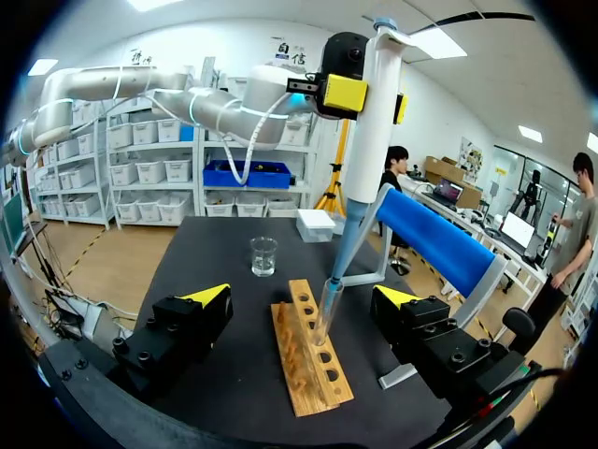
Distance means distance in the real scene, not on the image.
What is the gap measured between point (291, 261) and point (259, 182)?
1381mm

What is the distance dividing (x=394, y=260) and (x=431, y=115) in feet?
8.43

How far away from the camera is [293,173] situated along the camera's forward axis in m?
2.44

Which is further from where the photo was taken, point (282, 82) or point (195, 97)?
point (195, 97)

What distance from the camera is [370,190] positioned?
12.8 centimetres

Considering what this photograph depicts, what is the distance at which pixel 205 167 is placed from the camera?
5.843ft

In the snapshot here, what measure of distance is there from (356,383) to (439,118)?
3.84 metres

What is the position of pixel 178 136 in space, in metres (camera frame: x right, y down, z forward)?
(-1.199, -0.797, 1.514)

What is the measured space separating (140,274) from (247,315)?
153.5 cm

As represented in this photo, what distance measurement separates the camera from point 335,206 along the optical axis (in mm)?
2202

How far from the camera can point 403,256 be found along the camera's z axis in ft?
6.79

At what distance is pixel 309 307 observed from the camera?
306 millimetres

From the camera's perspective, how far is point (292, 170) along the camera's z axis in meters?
2.42

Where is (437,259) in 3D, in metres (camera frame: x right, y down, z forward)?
(0.200, 0.061, 0.239)

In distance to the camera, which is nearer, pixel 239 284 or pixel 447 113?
pixel 239 284

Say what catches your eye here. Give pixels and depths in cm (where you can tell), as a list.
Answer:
- rack (308, 364)
- tube (325, 318): 21.2 cm
- pipette (369, 139): 11.3 cm

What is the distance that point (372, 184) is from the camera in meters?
0.13

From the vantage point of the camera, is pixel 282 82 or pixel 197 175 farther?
pixel 197 175
